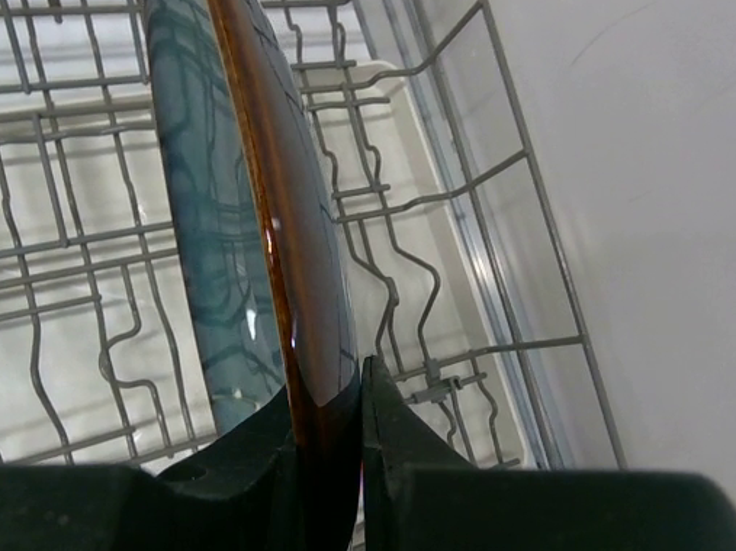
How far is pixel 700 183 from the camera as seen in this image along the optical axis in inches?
12.29

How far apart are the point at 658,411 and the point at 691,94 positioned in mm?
201

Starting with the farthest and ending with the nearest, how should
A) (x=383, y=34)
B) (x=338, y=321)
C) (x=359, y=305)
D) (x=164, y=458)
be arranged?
(x=383, y=34), (x=359, y=305), (x=164, y=458), (x=338, y=321)

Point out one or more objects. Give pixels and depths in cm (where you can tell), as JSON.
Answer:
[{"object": "glossy teal-blue plate", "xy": [246, 199]}, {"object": "rack", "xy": [526, 154], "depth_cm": 29.8}]

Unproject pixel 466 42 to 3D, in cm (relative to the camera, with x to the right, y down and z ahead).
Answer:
(7.2, -17.0, 42.0)

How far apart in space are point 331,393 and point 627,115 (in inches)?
12.41

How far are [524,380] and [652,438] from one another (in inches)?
4.06

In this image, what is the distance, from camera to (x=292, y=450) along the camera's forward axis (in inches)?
3.32

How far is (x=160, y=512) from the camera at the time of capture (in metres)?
0.03

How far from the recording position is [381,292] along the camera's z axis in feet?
1.16

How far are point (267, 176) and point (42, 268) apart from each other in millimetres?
243

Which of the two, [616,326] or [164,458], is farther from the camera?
[616,326]

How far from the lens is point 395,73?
14.53 inches

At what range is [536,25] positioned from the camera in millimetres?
392

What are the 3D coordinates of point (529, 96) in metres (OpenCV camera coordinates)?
(0.116, -0.129, 0.414)

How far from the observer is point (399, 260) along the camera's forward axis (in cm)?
36.1

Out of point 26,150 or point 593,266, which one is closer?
point 26,150

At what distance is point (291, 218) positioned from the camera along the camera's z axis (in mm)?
97
